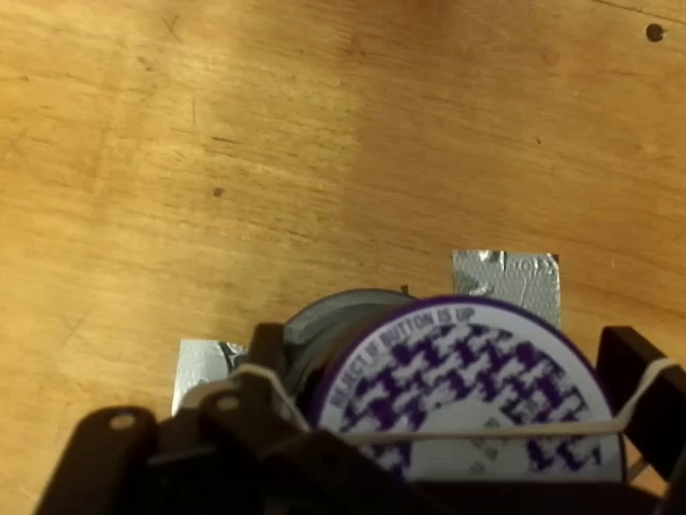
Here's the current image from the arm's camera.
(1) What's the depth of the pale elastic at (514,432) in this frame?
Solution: I'd say 11.7 centimetres.
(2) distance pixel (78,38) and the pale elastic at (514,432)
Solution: About 25.3 centimetres apart.
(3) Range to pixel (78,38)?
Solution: I'd say 26.7 centimetres.
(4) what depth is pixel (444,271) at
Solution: Its depth is about 26.6 centimetres.
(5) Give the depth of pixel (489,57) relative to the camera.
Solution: 28.5 centimetres from the camera.
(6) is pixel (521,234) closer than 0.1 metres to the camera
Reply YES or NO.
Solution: NO
